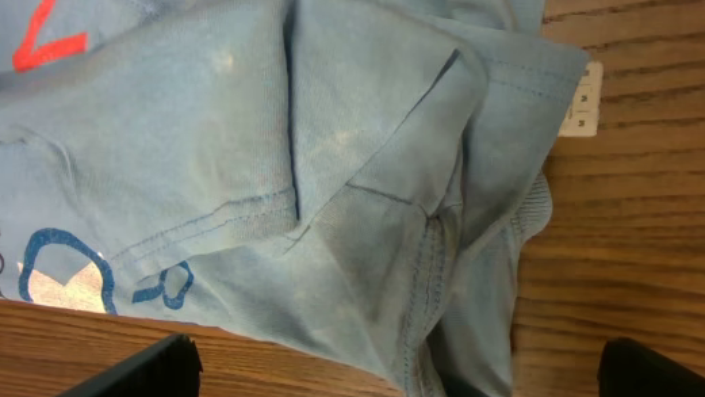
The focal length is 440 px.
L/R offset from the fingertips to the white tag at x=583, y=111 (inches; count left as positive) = -3
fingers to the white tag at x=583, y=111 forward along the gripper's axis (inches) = 3
